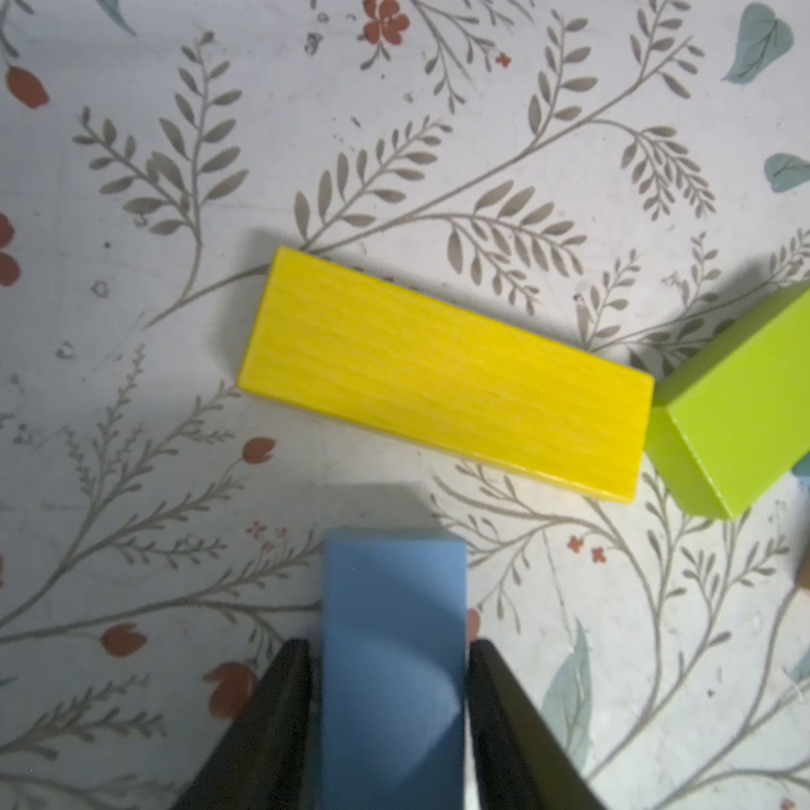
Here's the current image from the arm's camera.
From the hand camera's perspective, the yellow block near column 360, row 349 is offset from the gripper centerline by 5 centimeters up.
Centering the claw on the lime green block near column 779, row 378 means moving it 10 centimeters to the right and 4 centimeters up.
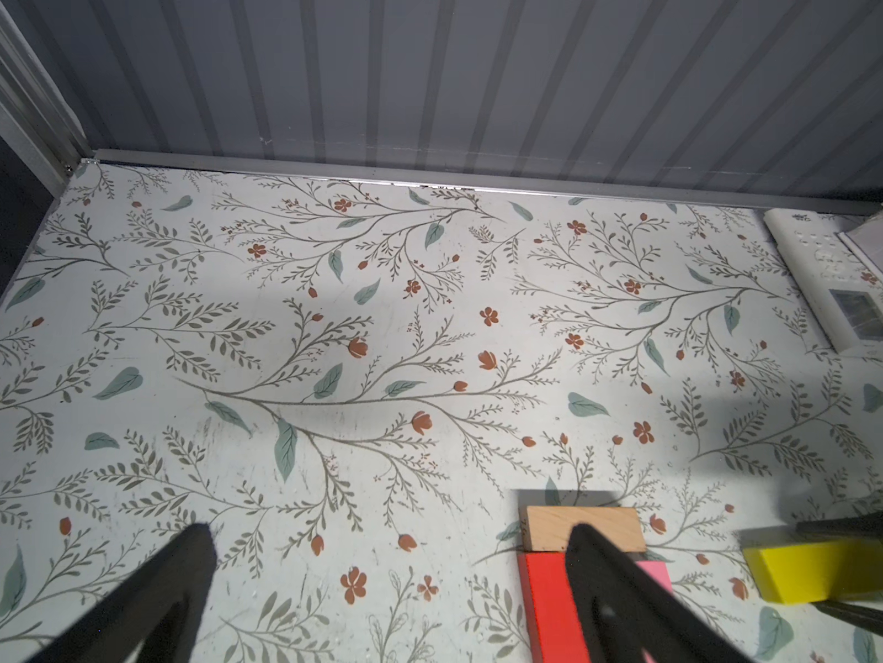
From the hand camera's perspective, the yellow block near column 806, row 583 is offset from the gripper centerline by 15 centimeters down.
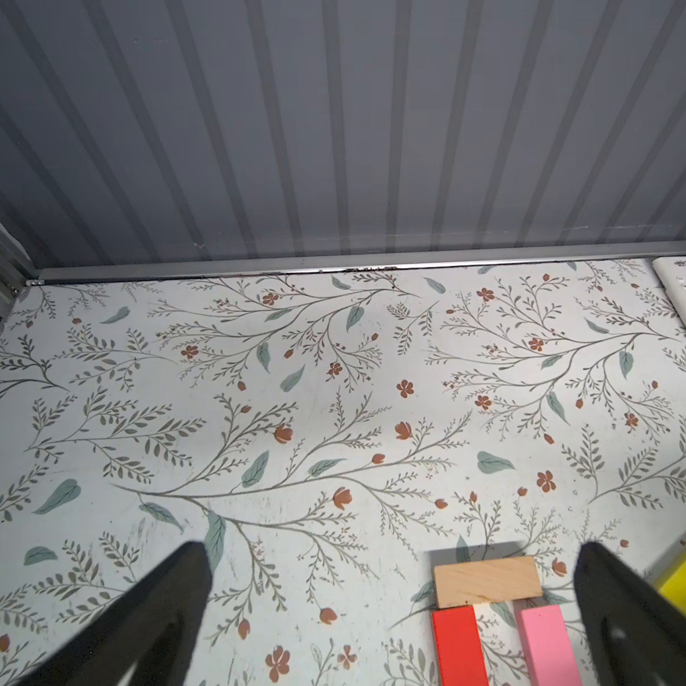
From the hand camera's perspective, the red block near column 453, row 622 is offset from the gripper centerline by 19 centimeters down.
